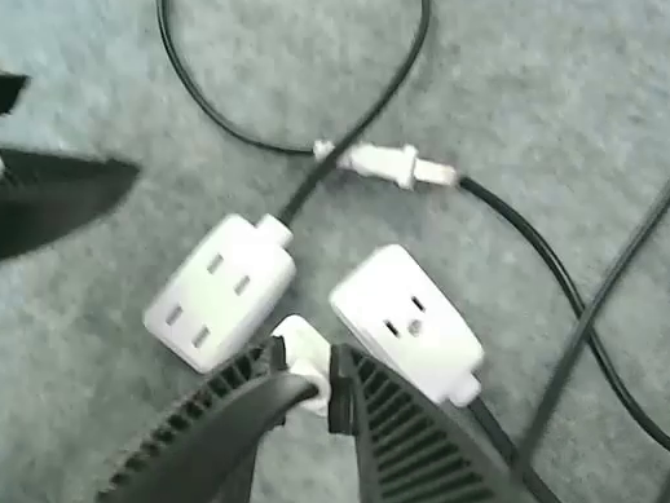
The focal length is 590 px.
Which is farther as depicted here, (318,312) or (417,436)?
(318,312)

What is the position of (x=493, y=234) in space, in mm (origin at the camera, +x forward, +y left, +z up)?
(225, -61, 6)

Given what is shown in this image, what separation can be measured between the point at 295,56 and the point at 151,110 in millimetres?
63

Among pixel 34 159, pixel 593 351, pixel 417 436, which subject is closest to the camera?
pixel 417 436

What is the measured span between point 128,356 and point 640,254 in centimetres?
19.5

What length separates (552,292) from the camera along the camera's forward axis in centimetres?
22.0

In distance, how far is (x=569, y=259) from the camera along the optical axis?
0.22m

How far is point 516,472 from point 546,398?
28mm

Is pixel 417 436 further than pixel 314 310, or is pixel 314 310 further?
pixel 314 310

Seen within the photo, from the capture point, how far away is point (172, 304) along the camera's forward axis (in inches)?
7.67

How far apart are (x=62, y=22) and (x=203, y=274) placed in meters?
0.14

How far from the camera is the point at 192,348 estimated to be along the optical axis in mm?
191

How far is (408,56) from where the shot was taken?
24.2 centimetres

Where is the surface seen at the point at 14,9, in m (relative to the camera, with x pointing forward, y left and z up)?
(0.251, 0.136, 0.103)

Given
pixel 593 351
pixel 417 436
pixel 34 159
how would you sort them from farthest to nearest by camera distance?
pixel 593 351
pixel 34 159
pixel 417 436

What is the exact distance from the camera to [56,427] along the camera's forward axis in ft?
0.69

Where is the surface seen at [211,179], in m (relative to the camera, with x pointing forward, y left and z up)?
(0.232, 0.049, 0.029)

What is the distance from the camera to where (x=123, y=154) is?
234mm

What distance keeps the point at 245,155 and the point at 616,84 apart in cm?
15.2

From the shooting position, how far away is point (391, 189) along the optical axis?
9.06 inches

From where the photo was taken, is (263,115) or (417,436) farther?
(263,115)

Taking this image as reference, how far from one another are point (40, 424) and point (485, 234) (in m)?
0.18

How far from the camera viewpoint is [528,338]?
0.22 m
